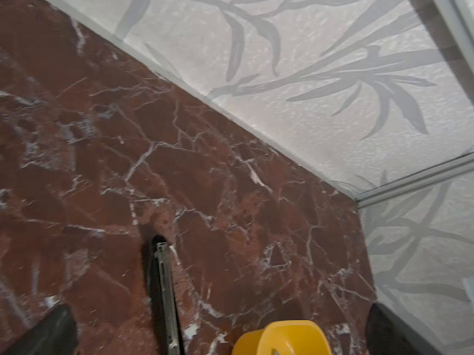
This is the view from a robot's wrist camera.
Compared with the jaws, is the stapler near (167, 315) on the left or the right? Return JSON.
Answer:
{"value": "left"}
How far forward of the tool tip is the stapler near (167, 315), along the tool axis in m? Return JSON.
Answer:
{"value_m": 0.165}
